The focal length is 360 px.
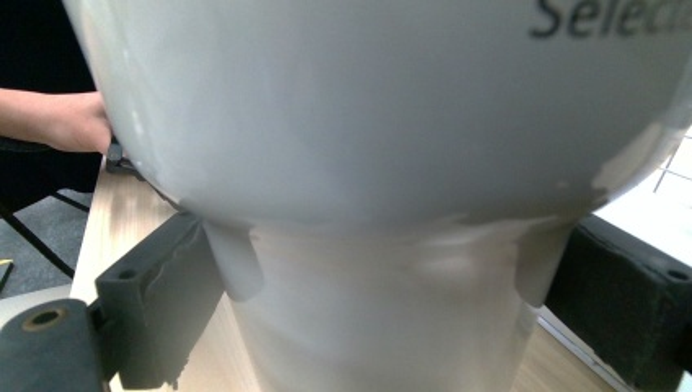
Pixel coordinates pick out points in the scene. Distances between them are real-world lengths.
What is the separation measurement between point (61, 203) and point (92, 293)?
1791 millimetres

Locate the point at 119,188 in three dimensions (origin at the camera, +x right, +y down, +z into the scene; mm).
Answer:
(-218, -7, 341)

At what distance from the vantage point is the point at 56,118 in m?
0.317

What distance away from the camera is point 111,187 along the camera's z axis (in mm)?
344

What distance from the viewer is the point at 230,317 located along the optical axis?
0.684 feet

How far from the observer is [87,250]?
0.264 m

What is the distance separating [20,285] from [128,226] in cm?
132.8

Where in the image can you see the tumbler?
(368, 164)

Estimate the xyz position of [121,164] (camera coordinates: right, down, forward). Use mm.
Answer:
(-178, -25, 280)

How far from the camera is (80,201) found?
1.528 metres

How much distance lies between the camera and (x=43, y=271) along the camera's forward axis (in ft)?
4.093

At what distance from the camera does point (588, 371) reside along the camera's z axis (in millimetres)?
168

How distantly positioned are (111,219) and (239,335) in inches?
7.06

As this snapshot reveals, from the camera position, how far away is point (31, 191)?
51.01 inches
